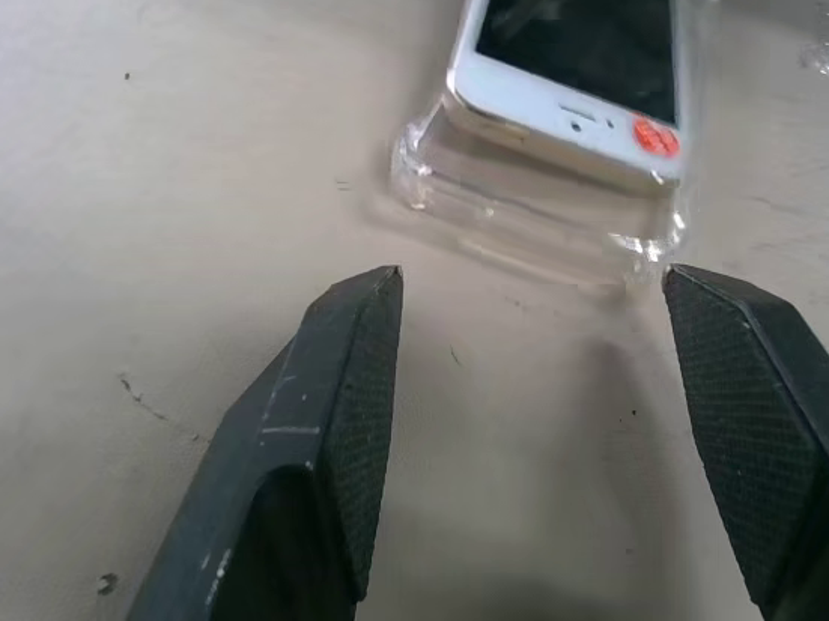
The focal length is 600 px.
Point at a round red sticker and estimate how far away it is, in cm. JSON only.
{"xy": [653, 139], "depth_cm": 12.7}
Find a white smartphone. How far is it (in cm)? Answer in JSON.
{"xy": [569, 53], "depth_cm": 13.6}
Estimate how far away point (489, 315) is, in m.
0.106
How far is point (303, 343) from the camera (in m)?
0.079
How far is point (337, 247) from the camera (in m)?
0.106
